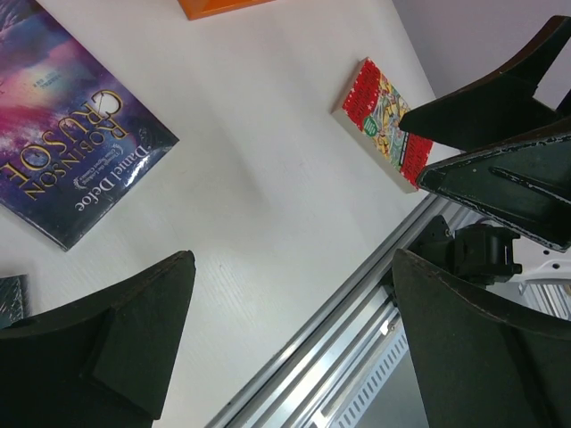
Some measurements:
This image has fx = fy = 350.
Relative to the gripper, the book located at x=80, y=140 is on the left.
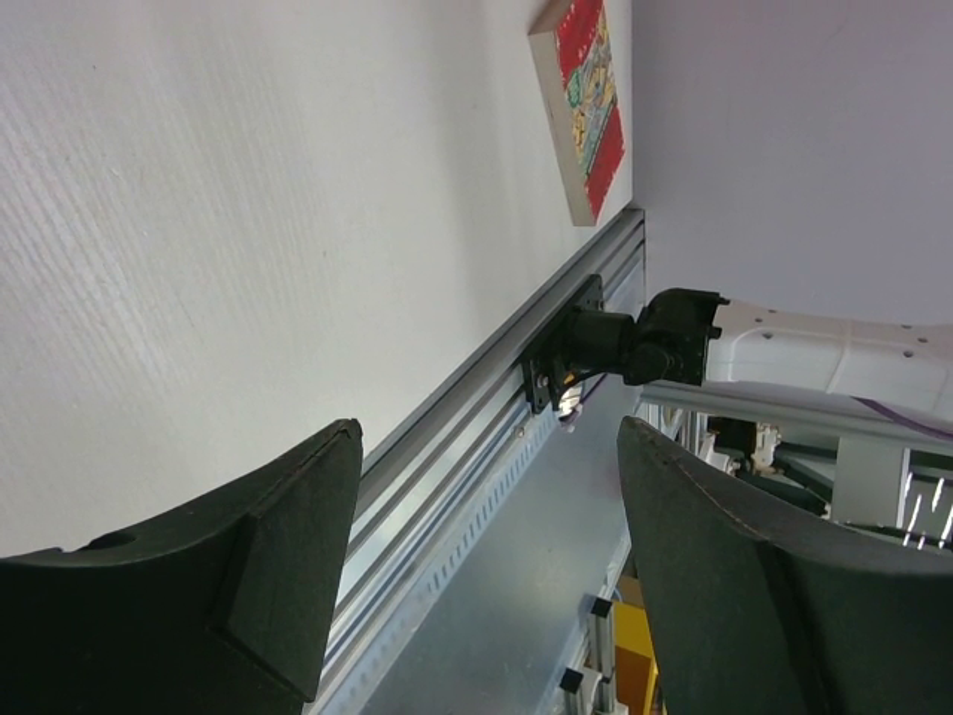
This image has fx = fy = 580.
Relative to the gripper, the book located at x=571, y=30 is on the right.
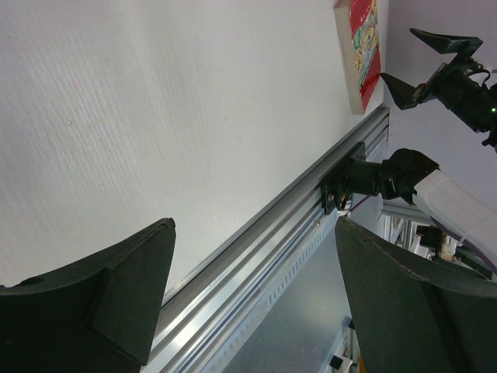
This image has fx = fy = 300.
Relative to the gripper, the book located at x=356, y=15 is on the right.
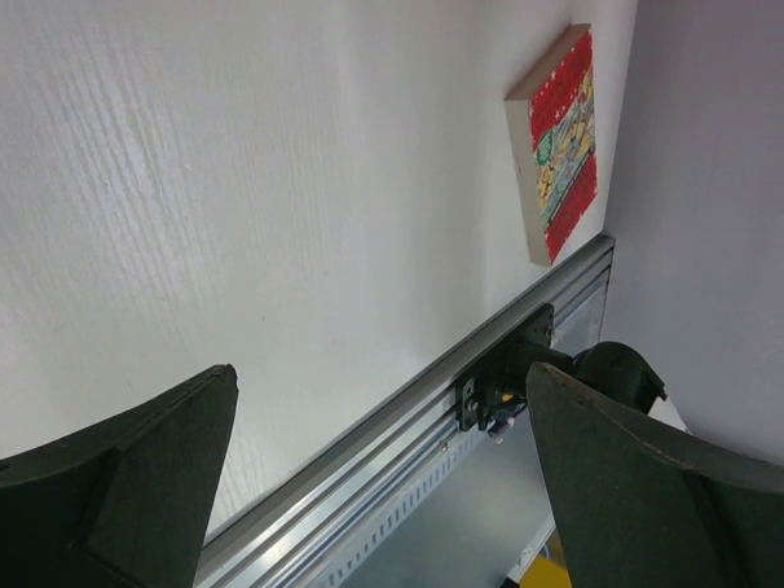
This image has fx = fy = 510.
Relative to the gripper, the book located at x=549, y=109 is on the right.
